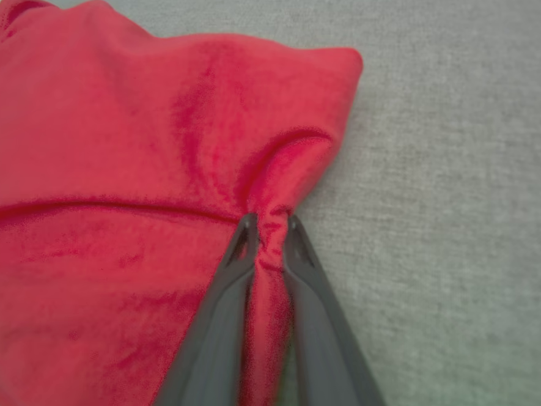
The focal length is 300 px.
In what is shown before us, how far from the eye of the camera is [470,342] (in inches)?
2.82

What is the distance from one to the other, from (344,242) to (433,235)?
2.6 cm

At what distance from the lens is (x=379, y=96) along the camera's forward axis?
12.0 centimetres

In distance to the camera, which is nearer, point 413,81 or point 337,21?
point 413,81

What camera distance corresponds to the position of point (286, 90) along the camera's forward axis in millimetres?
95

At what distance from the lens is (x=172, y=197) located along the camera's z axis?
0.306ft

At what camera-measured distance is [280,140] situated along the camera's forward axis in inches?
3.64

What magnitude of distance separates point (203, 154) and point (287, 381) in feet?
0.225

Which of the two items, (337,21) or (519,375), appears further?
(337,21)

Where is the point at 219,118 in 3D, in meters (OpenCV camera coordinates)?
(-0.017, -0.028, 0.098)

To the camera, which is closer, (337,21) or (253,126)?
(253,126)

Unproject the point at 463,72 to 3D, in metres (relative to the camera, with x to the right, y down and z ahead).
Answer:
(0.079, -0.054, 0.121)

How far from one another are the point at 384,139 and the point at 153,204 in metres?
0.082

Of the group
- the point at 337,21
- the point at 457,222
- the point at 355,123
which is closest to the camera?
the point at 457,222

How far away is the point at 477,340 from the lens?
7.1 centimetres

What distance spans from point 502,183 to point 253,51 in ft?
0.296

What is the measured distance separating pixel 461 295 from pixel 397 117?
0.066 m

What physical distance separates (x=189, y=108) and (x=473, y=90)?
0.107m

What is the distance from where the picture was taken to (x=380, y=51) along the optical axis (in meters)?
0.136

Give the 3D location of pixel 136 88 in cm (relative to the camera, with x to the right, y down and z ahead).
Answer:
(-4.7, -4.0, 10.5)

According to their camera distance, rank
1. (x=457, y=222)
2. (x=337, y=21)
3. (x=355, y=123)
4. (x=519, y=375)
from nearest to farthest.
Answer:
1. (x=519, y=375)
2. (x=457, y=222)
3. (x=355, y=123)
4. (x=337, y=21)

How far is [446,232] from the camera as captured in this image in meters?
0.086

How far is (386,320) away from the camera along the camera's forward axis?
77mm
